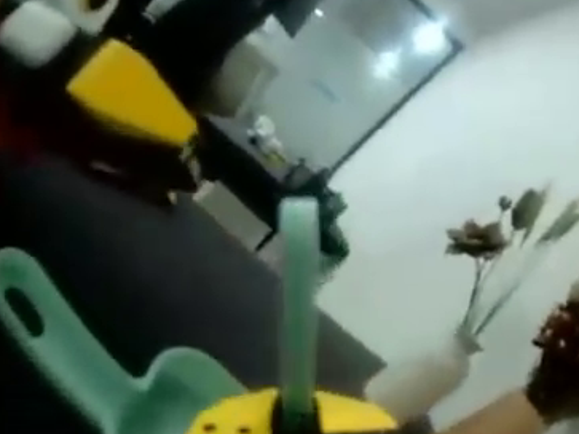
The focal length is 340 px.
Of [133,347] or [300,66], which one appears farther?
[300,66]

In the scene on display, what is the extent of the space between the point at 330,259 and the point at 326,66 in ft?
5.082

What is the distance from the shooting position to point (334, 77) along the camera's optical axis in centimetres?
216.9

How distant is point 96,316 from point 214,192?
211.5 centimetres

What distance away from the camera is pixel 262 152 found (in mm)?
1311

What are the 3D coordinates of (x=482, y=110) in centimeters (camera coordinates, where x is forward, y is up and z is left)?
(107.4, 41.1, -72.4)

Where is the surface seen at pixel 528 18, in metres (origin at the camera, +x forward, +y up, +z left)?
(1.288, 1.156, -1.339)

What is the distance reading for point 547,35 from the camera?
3.232ft

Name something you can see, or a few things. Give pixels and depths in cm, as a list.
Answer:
- green broom (297, 311): 8.6 cm

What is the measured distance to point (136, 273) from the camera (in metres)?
0.220

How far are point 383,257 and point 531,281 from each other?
513mm

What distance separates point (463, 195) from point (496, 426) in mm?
713

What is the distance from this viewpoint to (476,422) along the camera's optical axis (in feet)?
0.743

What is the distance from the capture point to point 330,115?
2227 mm

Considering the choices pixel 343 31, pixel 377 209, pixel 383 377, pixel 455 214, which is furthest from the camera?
pixel 343 31

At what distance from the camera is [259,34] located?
2099 mm

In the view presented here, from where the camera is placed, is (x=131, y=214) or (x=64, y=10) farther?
(x=131, y=214)

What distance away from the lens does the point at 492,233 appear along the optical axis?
30.8 centimetres
